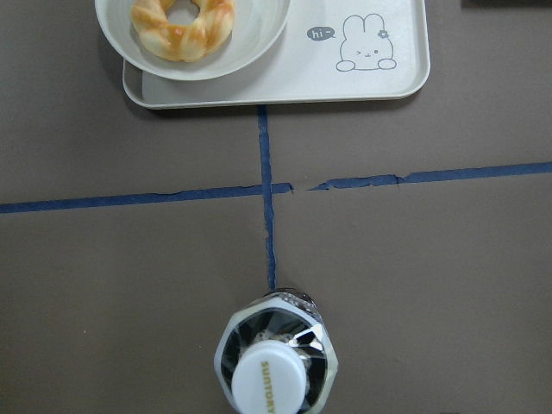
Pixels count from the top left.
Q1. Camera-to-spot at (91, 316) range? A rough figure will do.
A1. 15 inches

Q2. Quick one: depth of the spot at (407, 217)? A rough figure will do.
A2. 15 inches

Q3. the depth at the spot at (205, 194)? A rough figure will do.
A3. 16 inches

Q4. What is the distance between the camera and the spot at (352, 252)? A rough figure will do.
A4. 15 inches

